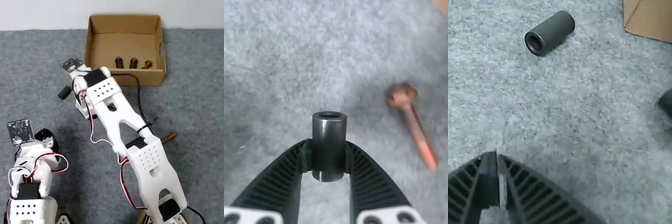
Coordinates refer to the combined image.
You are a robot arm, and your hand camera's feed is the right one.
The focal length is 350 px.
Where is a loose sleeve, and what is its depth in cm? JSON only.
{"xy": [550, 32], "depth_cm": 19.0}
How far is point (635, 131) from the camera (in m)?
0.180
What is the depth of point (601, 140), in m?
0.176
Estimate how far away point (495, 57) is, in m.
0.190
